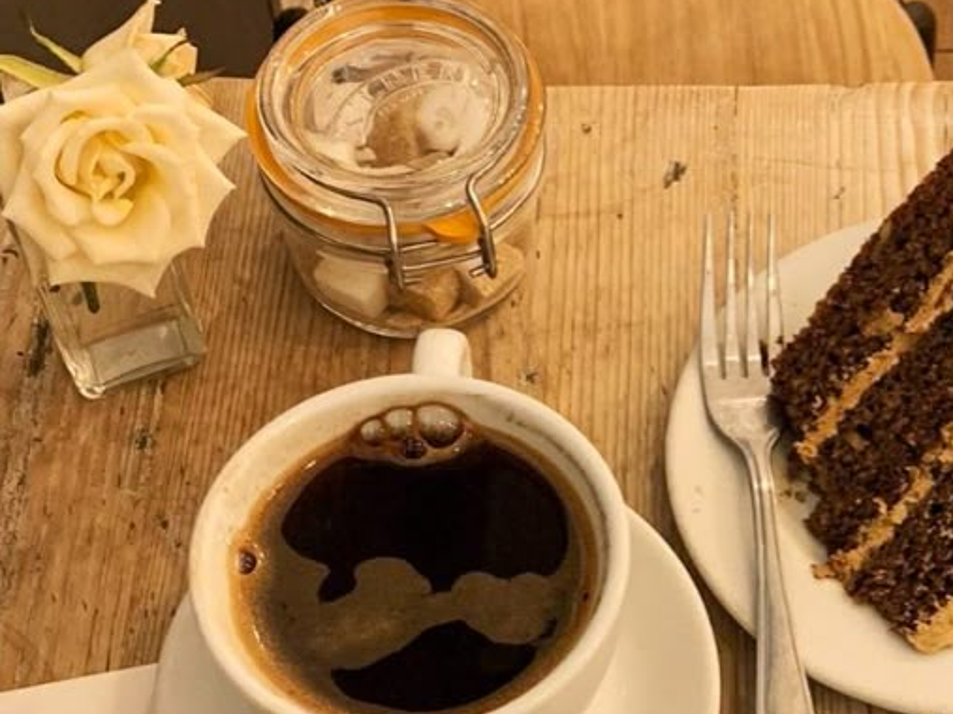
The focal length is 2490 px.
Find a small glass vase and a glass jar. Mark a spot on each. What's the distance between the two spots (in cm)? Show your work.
Small glass vase: at (117, 325), depth ≈ 72.5 cm
Glass jar: at (399, 151), depth ≈ 70.7 cm
Difference in the image plane ≈ 9.6 cm
Depth difference = 72.5 − 70.7 = 1.8 cm
Straight-line distance = √(difference in the image plane² + depth difference²) = √(9.6² + 1.8²) = 9.8 cm
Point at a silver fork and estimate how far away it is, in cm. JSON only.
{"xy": [775, 645], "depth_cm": 66.9}
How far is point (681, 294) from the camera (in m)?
0.750
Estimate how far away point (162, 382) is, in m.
0.732
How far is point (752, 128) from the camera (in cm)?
78.1
